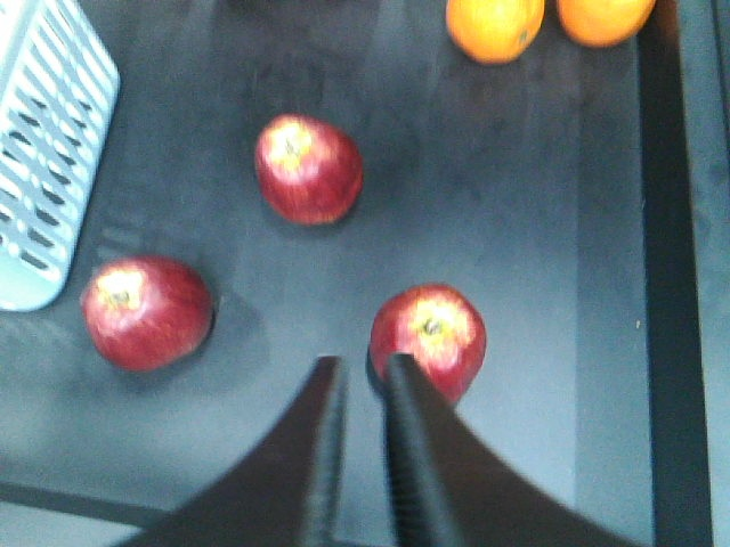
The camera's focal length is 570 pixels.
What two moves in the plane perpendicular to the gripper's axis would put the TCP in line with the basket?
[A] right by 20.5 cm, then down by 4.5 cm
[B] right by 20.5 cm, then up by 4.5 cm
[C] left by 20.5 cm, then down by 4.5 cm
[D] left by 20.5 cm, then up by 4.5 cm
D
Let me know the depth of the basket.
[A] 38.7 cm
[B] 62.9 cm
A
